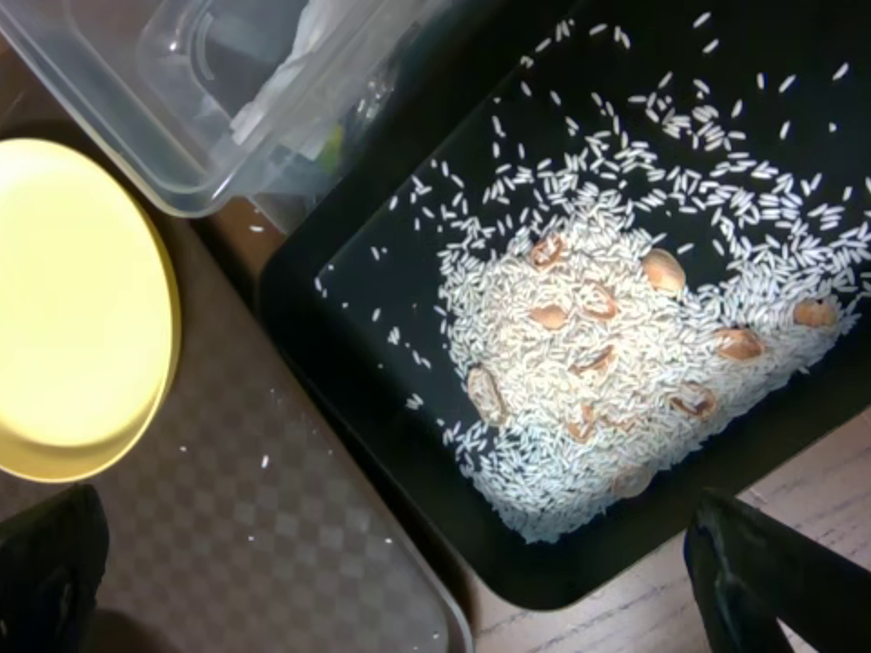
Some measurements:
| forward gap from the fingertips along the gripper's axis to the black tray near column 799, row 37 | 169 millimeters |
| vertical fingertip jog to the black tray near column 799, row 37 in wrist frame | up by 78 millimeters |
| the black tray near column 799, row 37 left or right of hand | right |
